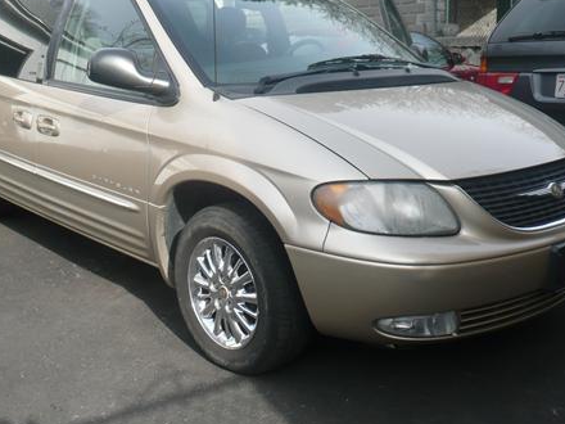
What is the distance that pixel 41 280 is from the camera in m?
4.33

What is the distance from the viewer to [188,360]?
331 centimetres

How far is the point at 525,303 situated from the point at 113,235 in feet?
6.73

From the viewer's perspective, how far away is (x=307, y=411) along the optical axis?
112 inches

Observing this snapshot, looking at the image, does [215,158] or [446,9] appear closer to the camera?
[215,158]

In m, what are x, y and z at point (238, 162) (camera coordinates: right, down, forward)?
(-0.18, -0.20, 2.94)

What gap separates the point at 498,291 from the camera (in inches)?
106

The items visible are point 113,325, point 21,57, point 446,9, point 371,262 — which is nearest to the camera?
point 371,262

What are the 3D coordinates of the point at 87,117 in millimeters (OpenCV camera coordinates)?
(-1016, -493, 3714)

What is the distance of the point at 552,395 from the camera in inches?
115

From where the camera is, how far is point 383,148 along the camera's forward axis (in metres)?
2.76

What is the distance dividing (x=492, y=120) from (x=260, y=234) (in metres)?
1.14

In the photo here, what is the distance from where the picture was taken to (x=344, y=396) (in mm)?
2958

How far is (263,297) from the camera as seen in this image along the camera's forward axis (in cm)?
290

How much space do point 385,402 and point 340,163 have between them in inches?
38.6

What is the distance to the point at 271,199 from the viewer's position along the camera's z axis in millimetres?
2792

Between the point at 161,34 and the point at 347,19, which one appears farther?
the point at 347,19

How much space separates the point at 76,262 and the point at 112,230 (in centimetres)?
103

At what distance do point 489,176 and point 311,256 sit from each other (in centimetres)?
74

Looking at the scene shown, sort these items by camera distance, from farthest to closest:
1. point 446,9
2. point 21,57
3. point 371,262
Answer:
point 446,9 > point 21,57 > point 371,262

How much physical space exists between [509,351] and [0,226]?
385cm

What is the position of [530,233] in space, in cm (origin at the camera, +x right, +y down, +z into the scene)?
(94, 8, 277)

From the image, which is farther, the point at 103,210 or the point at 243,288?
the point at 103,210
